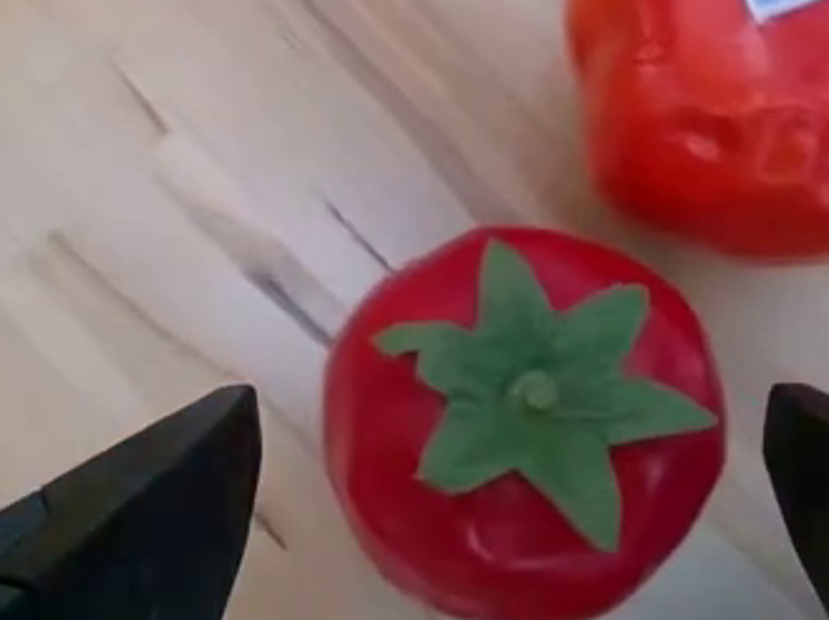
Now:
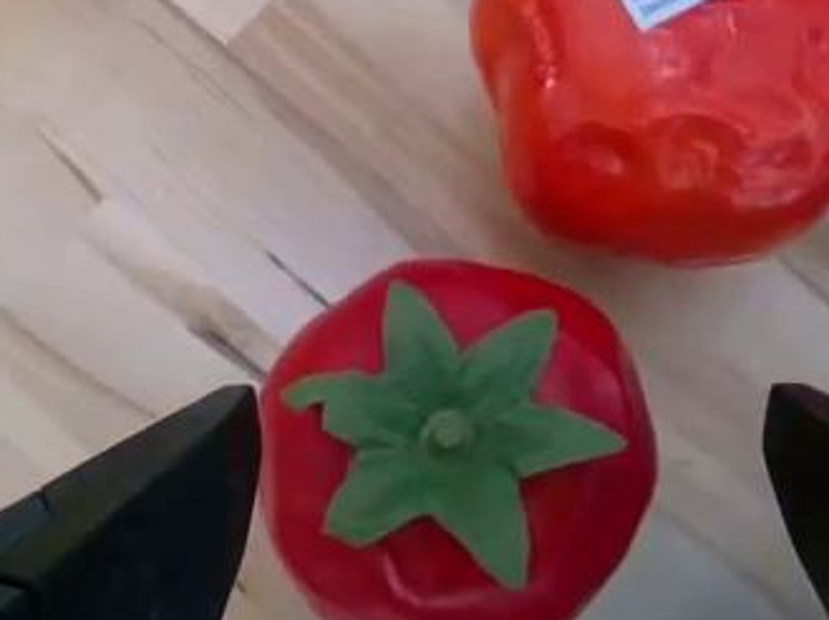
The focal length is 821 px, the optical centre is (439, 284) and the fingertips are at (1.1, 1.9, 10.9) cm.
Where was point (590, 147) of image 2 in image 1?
[688, 130]
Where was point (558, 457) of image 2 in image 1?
[649, 428]
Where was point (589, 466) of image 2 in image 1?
[674, 440]
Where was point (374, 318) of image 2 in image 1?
[470, 273]
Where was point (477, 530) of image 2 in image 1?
[565, 491]
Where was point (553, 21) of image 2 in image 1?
[662, 2]
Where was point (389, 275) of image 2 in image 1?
[481, 234]
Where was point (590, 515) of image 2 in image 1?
[666, 489]
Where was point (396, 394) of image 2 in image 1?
[489, 350]
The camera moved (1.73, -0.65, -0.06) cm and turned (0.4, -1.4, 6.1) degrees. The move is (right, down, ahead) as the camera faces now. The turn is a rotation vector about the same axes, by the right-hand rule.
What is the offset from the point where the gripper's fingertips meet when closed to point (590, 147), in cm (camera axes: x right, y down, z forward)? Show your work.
In image 1: (688, 130)
Lens distortion: small
With the camera's turn undone = (688, 130) rotated by (-0.4, 1.4, -6.1) degrees = (692, 108)
Parallax in x = 692 - 590 = 102 px
Pixels from centre = 692 - 439 = 253 px
Depth = (focal length · move right - pixels from centre · move ahead) / parallax = (821 · 1.73 - 253 · (-0.06)) / 102 = (1420.33 - (-15.18)) / 102 = 1435.51 / 102 = 14.1 cm
Right of the camera = (x - centre x) · depth / focal length = (590 - 439) · 14.1 / 821 = 2.6 cm
Down from the camera = (y - centre y) · depth / focal length = (147 - 284) · 14.1 / 821 = -2.4 cm
From the fingertips = (right, down, depth) - fingertips = (2.6, -2.4, 14.1) - (1.1, 1.9, 10.9) = (1.5, -4.3, 3.2) cm
Between the fingers? no
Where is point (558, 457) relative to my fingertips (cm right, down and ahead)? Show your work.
In image 1: (649, 428)
Lens distortion: small
With the camera's turn undone = (649, 428) rotated by (-0.4, 1.4, -6.1) degrees = (685, 411)
Parallax in x = 685 - 558 = 127 px
Pixels from centre = 685 - 439 = 246 px
Depth = (focal length · move right - pixels from centre · move ahead) / parallax = (821 · 1.73 - 246 · (-0.06)) / 127 = (1420.33 - (-14.76)) / 127 = 1435.09 / 127 = 11.3 cm
Right of the camera = (x - centre x) · depth / focal length = (558 - 439) · 11.3 / 821 = 1.6 cm
Down from the camera = (y - centre y) · depth / focal length = (457 - 284) · 11.3 / 821 = 2.4 cm
From the fingertips = (right, down, depth) - fingertips = (1.6, 2.4, 11.3) - (1.1, 1.9, 10.9) = (0.5, 0.5, 0.4) cm
Between the fingers? yes
